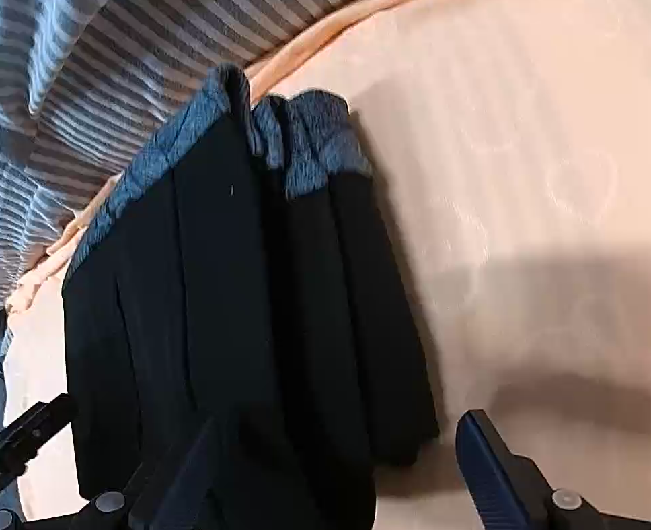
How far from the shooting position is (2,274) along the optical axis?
411mm

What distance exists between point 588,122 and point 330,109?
111mm

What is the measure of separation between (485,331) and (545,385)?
0.106 feet

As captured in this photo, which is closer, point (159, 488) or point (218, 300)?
point (159, 488)

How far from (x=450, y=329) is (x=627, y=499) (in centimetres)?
10.1

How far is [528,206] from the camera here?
15.3cm

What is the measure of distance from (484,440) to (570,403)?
6.4 centimetres

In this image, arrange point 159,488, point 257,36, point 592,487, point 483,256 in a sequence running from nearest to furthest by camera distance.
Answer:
point 159,488 < point 592,487 < point 483,256 < point 257,36

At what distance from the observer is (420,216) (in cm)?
18.4

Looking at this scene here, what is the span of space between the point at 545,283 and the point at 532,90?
8.9 centimetres

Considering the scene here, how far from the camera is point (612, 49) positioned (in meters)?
0.138

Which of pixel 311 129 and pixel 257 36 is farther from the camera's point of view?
pixel 257 36

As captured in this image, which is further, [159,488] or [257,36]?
[257,36]

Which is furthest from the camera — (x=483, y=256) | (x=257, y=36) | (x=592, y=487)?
(x=257, y=36)

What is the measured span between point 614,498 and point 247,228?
167 millimetres

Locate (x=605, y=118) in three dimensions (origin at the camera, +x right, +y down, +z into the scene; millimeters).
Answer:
(116, -66, 138)

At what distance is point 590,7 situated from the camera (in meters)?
0.144

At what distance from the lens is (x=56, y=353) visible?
405mm

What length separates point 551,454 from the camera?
12.4 centimetres

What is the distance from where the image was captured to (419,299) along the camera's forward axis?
175 mm

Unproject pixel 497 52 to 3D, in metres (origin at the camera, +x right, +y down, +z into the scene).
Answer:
(0.082, -0.107, 0.172)

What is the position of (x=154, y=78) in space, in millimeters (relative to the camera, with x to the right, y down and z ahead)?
(-109, -122, 232)

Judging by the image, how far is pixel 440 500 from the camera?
0.153 m
